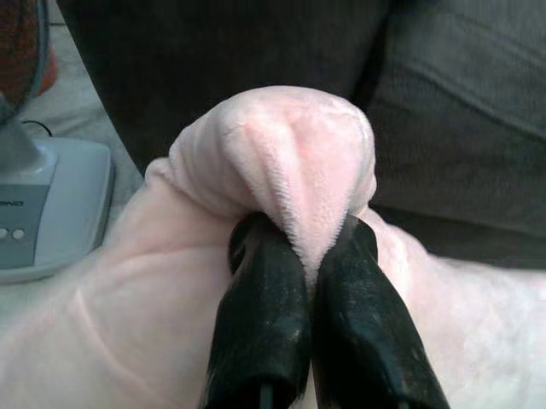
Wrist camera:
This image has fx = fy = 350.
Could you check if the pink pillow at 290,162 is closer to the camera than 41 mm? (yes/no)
no
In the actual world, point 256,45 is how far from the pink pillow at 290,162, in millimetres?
179 mm
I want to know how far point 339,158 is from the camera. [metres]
0.077 m
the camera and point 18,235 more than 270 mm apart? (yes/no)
yes
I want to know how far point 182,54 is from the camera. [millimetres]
242 mm
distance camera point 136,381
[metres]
0.106 m
